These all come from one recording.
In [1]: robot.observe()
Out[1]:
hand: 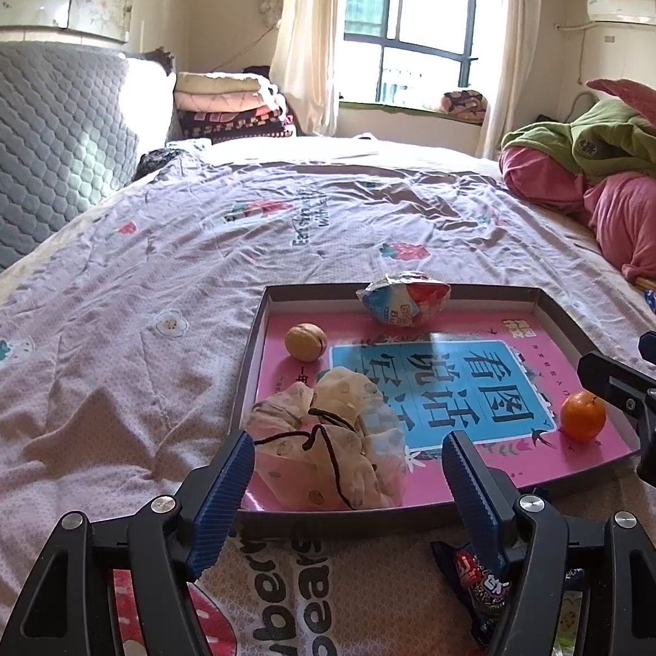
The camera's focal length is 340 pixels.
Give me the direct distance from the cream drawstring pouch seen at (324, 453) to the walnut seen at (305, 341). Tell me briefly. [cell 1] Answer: 4.6 inches
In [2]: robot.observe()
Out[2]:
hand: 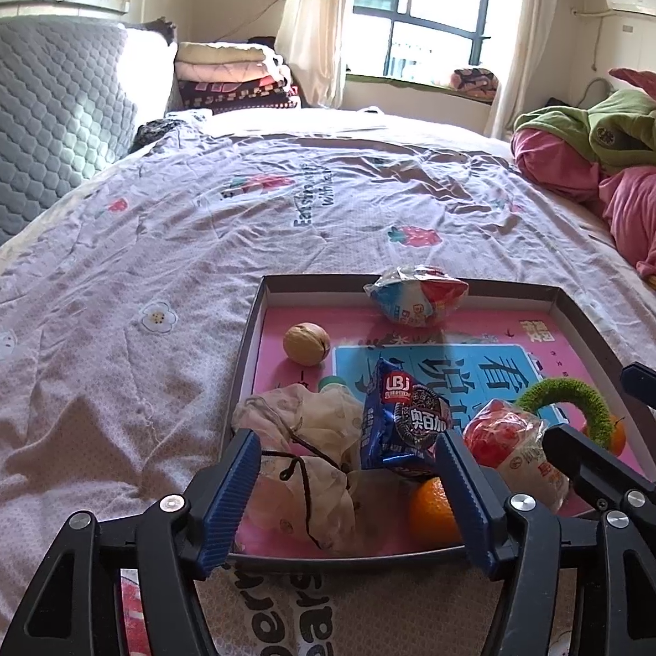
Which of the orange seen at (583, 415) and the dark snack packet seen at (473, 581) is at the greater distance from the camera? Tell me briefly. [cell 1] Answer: The orange, I'd say.
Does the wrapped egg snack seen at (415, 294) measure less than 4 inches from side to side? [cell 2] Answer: Yes
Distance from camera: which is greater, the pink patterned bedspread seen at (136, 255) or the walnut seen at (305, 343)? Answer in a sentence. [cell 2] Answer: The pink patterned bedspread is further.
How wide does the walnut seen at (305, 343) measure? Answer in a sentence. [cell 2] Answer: It's about 1.3 inches across.
